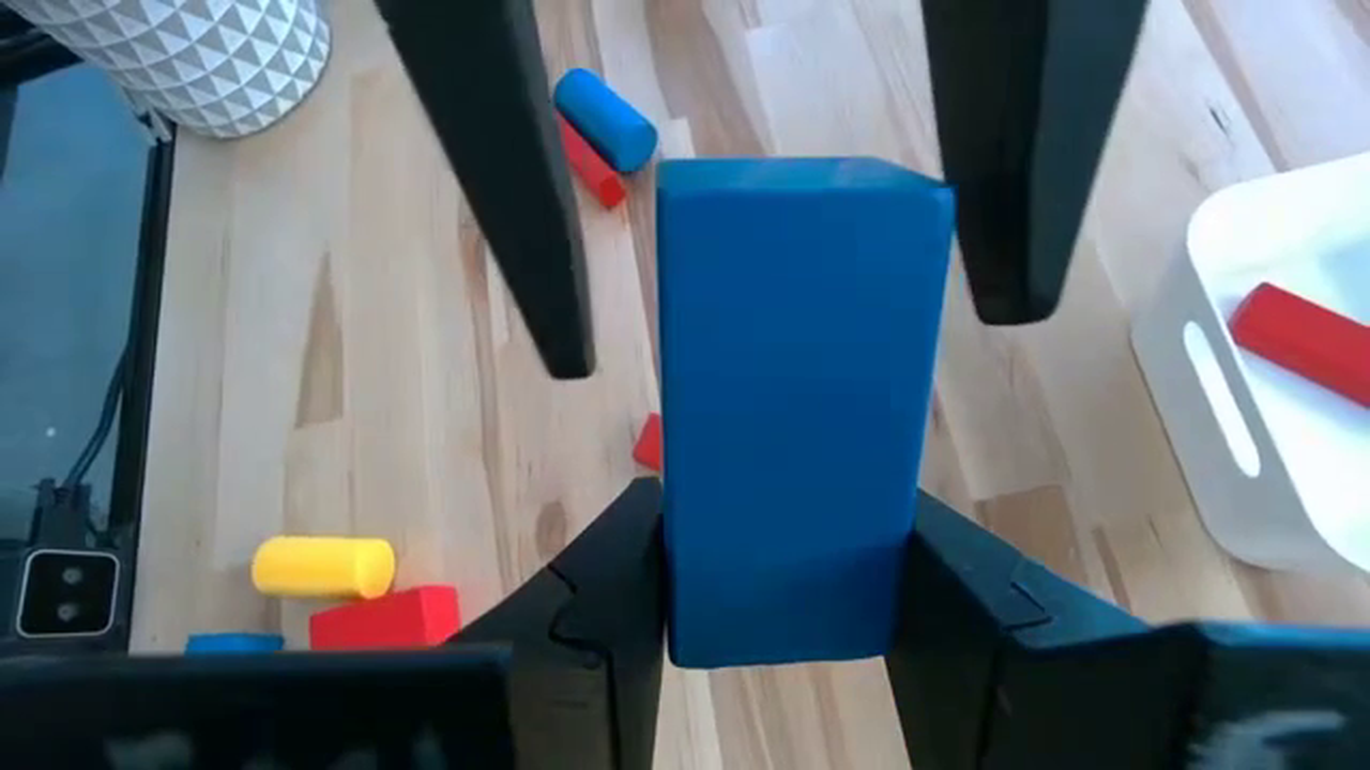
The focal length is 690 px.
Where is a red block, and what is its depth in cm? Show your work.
Pixel: (1306, 339)
Edge pixels: (1296, 370), (1326, 309)
Apparent size = √((1326 - 1296)² + (370 - 309)²) = 68 px
Real size ≈ 2.7 cm
Depth = focal length × real size / apparent size = 690 × 2.7 / 68 = 27.4 cm
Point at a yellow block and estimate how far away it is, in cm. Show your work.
Pixel: (302, 565)
Edge pixels: (253, 565), (394, 568)
Apparent size = √((394 - 253)² + (568 - 565)²) = 141 px
Real size ≈ 6.9 cm
Depth = focal length × real size / apparent size = 690 × 6.9 / 141 = 33.8 cm
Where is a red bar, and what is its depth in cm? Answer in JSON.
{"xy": [596, 174], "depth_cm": 38.4}
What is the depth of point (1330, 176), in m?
0.246
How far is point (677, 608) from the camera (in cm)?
8.6
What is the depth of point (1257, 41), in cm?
34.6
